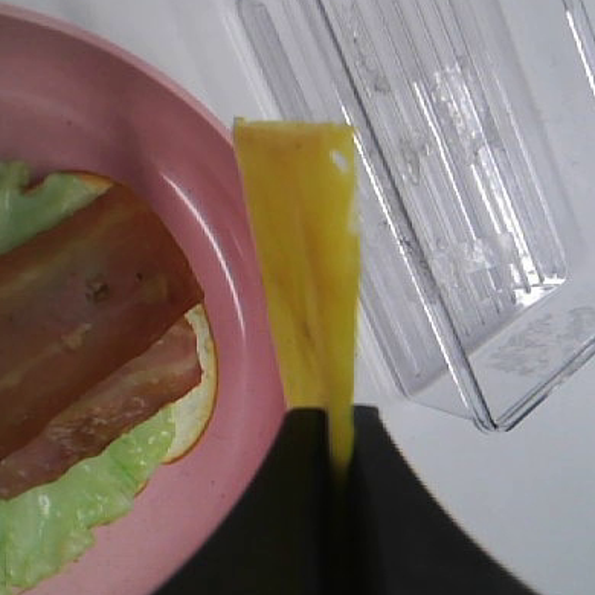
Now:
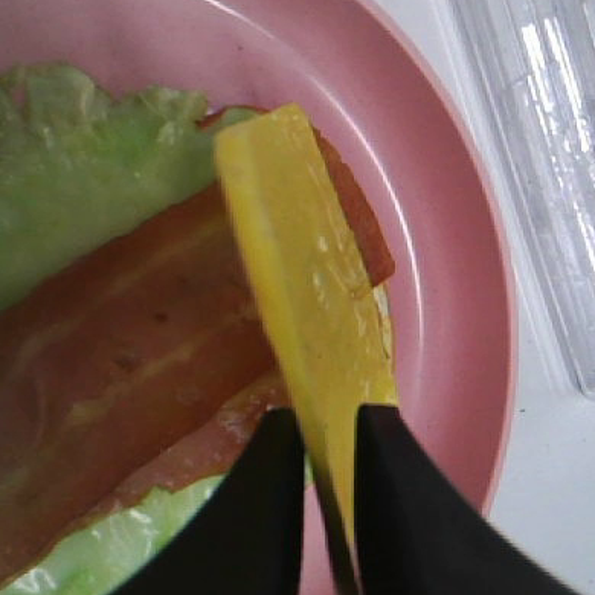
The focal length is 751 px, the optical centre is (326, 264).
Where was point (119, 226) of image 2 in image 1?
out of view
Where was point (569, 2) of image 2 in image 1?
[369, 67]
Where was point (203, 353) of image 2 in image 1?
[29, 378]
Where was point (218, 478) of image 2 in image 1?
[52, 485]
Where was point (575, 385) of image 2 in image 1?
[400, 390]
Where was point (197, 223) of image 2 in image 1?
[19, 270]
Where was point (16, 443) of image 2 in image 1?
out of view
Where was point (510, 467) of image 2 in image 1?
hidden
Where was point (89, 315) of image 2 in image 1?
out of view
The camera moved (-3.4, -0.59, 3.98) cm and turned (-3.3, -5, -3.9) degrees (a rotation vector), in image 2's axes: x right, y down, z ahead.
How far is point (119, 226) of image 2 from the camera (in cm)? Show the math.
Same point in image 1: out of view, so can't triangulate
Depth ~ 15.9 cm
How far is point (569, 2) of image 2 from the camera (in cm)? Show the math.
Same point in image 1: (369, 67)
Lens distortion: small
Without the rotation = (369, 67) rotated by (3.3, 5, 3.9) degrees = (452, 24)
Shift in x = 452 - 569 = -117 px
Pixels from centre = 452 - 326 = 126 px
Depth = (focal length * move right - pixels from centre * move ahead) / shift = (751 * (-3.4) - 126 * 3.98) / (-117) = (-2553.4 - 501.48) / (-117) = -3054.88 / (-117) = 26.1 cm
